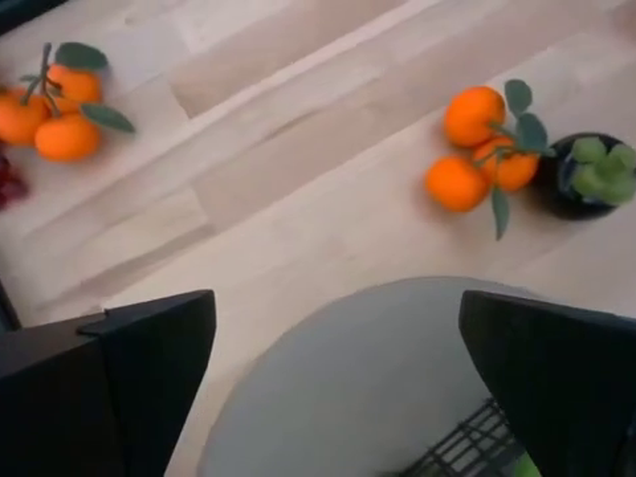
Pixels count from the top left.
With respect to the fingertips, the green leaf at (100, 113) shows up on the left side of the frame.
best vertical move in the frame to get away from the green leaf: down
